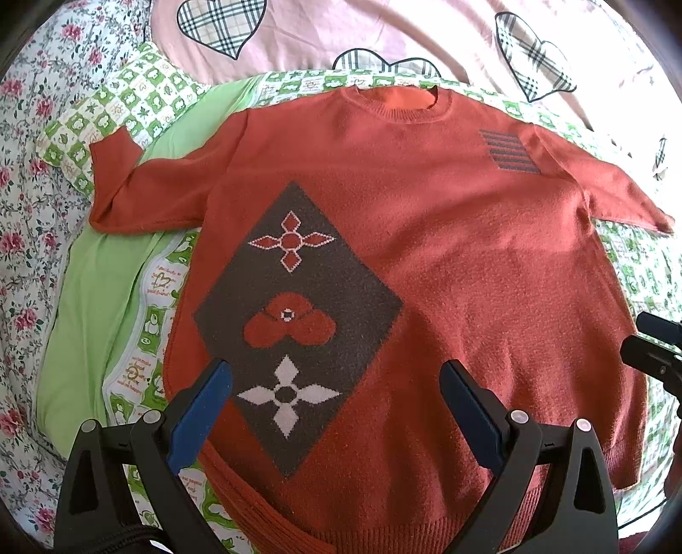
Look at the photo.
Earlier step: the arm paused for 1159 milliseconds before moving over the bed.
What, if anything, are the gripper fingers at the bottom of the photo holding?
Nothing; they are open
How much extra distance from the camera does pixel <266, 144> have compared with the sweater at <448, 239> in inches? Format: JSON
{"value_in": 2.6}
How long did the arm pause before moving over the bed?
The arm paused for 1159 milliseconds.
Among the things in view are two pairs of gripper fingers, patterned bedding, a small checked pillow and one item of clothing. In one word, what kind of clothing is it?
Sweater
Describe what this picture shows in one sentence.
A rust-red sweater with a dark diamond and flower motifs is spread out on patterned bedding, with black gripper fingers reaching in from the edges.
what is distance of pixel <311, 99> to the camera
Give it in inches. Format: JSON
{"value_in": 14.6}
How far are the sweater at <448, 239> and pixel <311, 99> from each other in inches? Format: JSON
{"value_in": 12.8}
